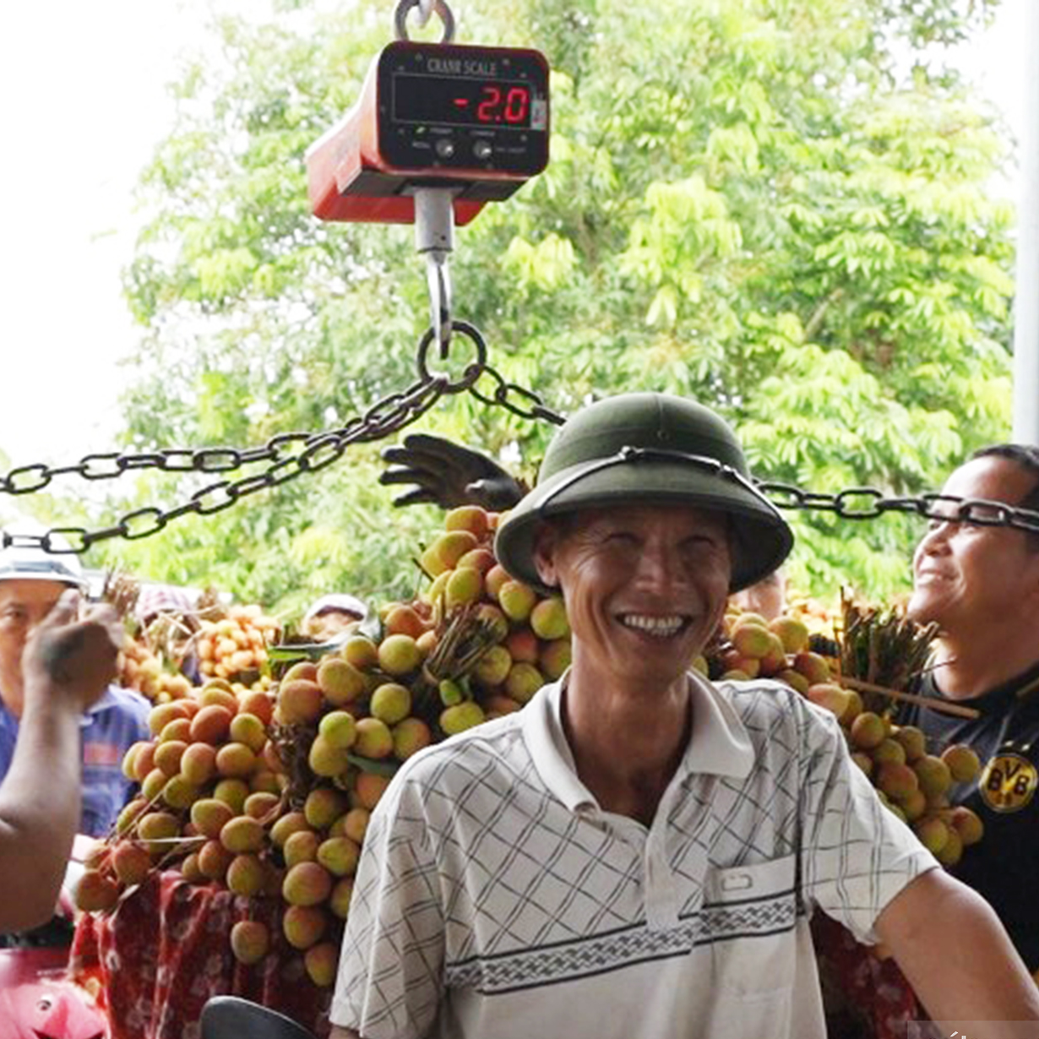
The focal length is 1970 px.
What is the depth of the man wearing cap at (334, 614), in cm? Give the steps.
Edge pixels: (301, 628), (368, 608)
True span ~ 23.8 cm
Apparent span = sqrt((368 - 301)**2 + (628 - 608)**2) = 70 px
Depth = focal length * true span / apparent span = 1970 * 23.8 / 70 = 669.8 cm
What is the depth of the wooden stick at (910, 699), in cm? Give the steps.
Edge pixels: (839, 681), (979, 716)
True span ~ 21.1 cm
Apparent span = sqrt((979 - 839)**2 + (716 - 681)**2) = 144 px
Depth = focal length * true span / apparent span = 1970 * 21.1 / 144 = 288.7 cm
